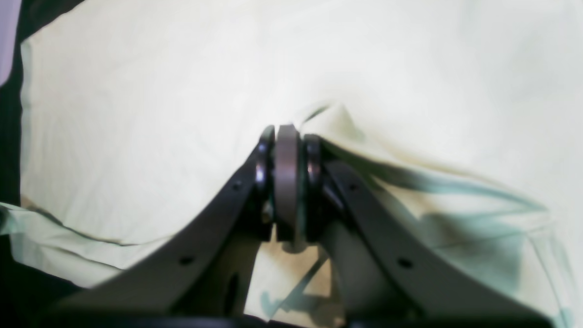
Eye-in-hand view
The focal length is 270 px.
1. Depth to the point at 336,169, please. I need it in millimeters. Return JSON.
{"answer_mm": 93}
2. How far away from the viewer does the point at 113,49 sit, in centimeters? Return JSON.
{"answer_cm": 32.1}
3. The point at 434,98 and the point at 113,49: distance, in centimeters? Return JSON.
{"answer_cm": 35.2}
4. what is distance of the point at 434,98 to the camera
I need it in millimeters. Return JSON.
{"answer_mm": 166}
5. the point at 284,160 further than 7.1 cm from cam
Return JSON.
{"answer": true}
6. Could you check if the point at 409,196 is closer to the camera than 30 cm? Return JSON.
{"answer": true}
